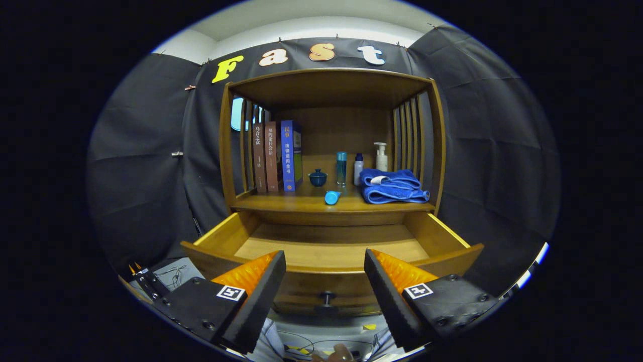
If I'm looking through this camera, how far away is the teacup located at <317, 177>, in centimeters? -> 58.5 centimetres
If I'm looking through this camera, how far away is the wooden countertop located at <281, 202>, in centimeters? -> 42.9 centimetres
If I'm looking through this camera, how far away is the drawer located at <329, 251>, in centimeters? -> 37.7 centimetres
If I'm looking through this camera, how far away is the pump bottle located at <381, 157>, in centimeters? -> 57.3 centimetres
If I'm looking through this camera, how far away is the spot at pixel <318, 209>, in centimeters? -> 38.0 centimetres
